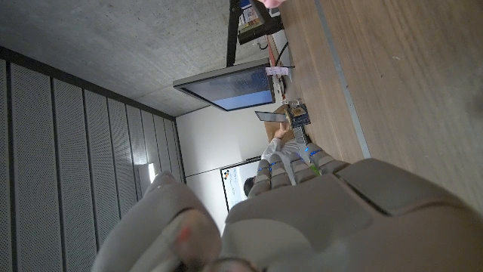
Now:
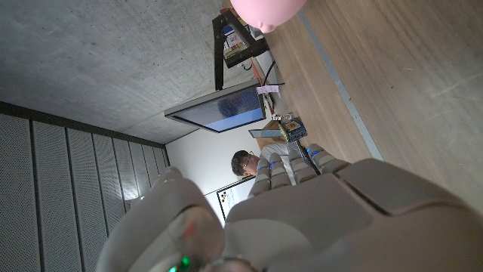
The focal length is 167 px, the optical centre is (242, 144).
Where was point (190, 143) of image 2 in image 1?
[199, 119]
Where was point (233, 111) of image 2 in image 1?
[241, 90]
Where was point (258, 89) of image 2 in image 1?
[267, 70]
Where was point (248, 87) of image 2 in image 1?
[257, 66]
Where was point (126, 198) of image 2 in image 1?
[135, 163]
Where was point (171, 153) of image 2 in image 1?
[180, 126]
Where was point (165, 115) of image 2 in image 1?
[174, 86]
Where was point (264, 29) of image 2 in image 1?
[268, 4]
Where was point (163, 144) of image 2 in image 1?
[173, 117]
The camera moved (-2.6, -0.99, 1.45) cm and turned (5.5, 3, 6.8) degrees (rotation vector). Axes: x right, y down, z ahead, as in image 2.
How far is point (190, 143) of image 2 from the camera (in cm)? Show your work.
Same point in image 1: (199, 119)
Lens distortion: small
Corrected for the turn = (199, 119) rotated by (-5.5, -3, -6.8) degrees = (188, 141)
Disparity in x = 188 - 190 = -2 px, too small to triangulate
Depth ≈ 255.0 cm
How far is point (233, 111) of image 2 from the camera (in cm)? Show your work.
Same point in image 1: (241, 90)
Lens distortion: small
Corrected for the turn = (241, 90) rotated by (-5.5, -3, -6.8) degrees = (227, 108)
Disparity in x = 227 - 233 = -6 px, too small to triangulate
Depth ≈ 80.3 cm
